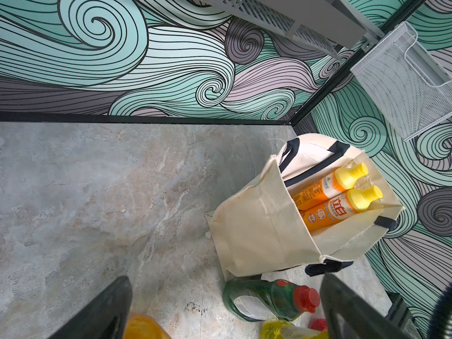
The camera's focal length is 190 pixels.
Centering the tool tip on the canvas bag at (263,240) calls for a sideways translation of 0.062 meters right.
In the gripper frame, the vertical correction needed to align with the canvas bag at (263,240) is 0.142 meters down.
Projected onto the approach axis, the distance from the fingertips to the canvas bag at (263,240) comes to 0.166 meters.
